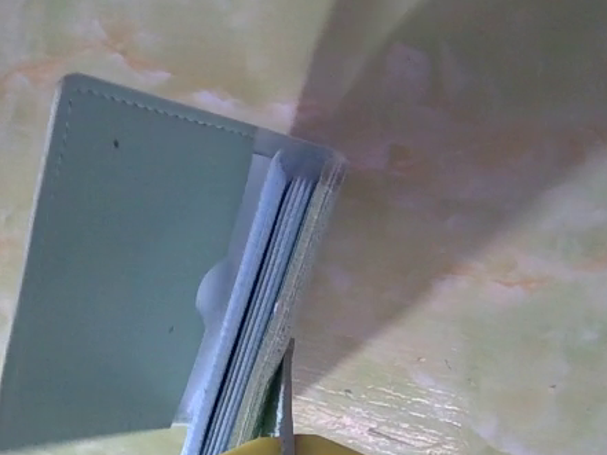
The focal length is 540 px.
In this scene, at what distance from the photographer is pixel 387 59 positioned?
0.532 feet

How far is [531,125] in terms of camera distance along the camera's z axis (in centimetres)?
16.0

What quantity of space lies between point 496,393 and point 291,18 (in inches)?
5.28

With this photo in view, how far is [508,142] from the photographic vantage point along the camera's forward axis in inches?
6.36

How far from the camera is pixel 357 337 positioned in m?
0.17

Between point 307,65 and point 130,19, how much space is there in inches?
2.29

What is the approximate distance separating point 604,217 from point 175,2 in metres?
0.14

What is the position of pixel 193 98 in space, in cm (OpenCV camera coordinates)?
(-3.5, -4.1, 17.0)

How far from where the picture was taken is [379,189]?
6.60 inches

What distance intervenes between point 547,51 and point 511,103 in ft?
0.06

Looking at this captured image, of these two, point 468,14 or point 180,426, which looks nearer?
point 468,14

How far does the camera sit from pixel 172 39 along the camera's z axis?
0.17 metres

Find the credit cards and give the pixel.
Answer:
(260,282)

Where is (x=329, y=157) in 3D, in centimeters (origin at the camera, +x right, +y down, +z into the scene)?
(0.8, -2.1, 16.7)

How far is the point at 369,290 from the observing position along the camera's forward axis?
0.17 metres

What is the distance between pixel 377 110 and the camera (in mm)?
164
